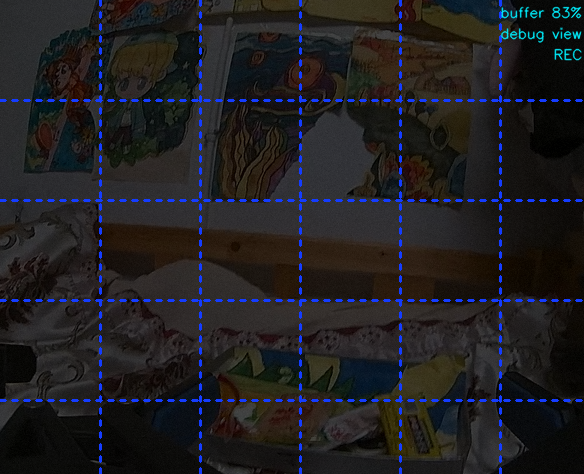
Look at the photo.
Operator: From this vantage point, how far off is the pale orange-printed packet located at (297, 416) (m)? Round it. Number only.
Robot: 0.43
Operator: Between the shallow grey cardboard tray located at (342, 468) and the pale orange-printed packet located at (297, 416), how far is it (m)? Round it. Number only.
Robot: 0.10
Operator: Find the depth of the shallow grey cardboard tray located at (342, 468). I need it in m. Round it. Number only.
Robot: 0.34
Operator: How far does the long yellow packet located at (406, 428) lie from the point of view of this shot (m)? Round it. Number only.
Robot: 0.38
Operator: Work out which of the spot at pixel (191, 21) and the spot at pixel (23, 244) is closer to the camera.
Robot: spot at pixel (23, 244)
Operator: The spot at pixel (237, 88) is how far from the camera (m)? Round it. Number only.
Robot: 0.84
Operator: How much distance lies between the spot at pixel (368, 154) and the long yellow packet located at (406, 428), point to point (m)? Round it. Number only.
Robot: 0.56
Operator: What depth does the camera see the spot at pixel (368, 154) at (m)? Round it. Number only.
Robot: 0.82
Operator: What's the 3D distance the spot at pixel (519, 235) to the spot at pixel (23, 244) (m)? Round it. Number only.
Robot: 0.92
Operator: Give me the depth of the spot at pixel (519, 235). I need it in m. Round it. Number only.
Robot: 0.78
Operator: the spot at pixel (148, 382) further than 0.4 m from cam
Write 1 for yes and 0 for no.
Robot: 1
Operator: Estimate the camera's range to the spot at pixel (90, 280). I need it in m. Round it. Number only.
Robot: 0.69
